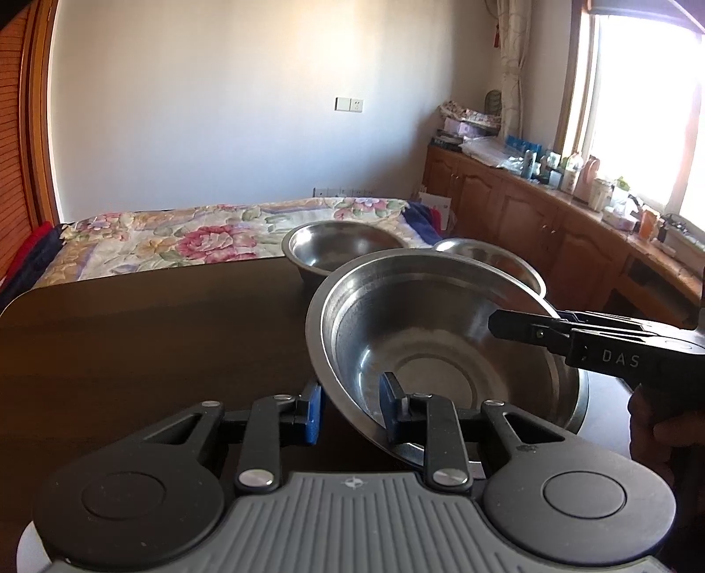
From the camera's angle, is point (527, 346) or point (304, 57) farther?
point (304, 57)

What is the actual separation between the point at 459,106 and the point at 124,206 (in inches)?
88.37

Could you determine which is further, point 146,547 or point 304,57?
point 304,57

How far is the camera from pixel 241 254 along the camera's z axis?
920 mm

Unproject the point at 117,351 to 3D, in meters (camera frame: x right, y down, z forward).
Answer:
(-0.207, 0.039, 0.228)

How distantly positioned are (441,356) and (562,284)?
1283mm

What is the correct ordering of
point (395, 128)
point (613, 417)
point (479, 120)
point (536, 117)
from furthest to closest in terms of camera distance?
point (395, 128) > point (479, 120) > point (536, 117) > point (613, 417)

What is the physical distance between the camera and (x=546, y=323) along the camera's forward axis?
0.562 feet

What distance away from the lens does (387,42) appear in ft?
5.030

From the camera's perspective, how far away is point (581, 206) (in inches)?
44.12

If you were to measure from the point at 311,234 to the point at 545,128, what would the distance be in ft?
6.194

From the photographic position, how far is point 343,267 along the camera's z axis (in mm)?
206

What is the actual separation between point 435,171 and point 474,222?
52.9 centimetres

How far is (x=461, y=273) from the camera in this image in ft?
0.759

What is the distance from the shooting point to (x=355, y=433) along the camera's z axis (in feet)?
0.660

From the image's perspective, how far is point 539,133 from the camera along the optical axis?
1.529 meters

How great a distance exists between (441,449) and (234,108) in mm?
2022

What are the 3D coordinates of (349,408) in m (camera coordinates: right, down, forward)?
(-0.003, 0.041, 0.127)

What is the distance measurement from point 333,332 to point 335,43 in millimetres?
2027

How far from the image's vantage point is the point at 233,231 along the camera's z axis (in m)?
1.043

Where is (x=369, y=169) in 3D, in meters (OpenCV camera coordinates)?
(0.082, -0.901, 2.029)

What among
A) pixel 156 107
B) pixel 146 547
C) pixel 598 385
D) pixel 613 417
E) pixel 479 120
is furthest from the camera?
pixel 479 120

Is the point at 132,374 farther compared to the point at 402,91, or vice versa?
the point at 402,91
